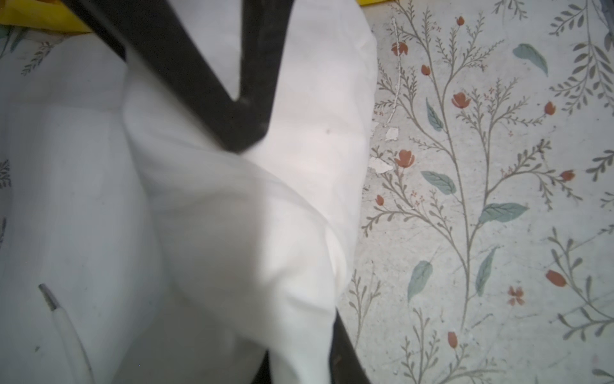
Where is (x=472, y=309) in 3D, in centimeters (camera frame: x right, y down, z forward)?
(10.0, 6.7, 12.9)

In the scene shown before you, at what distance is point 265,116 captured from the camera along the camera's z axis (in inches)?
2.86

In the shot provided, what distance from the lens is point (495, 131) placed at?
0.482ft

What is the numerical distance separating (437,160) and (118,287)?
22.5 centimetres

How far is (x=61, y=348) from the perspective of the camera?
0.135m

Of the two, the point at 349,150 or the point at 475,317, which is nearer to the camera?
the point at 349,150

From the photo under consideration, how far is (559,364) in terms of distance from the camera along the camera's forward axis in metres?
0.121

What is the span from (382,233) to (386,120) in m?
0.075

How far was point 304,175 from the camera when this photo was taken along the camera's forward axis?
8.8 centimetres

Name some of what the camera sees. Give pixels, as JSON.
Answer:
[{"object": "white shorts", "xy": [232, 233]}]

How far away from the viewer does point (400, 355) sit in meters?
0.127

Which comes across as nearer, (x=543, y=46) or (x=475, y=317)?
(x=475, y=317)

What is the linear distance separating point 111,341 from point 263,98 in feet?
0.567

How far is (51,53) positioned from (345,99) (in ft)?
0.794

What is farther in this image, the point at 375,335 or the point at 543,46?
the point at 543,46

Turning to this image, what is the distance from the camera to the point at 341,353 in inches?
2.56

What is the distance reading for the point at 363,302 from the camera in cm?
13.4

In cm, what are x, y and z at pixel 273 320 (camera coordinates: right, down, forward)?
(-0.9, 3.4, 6.0)
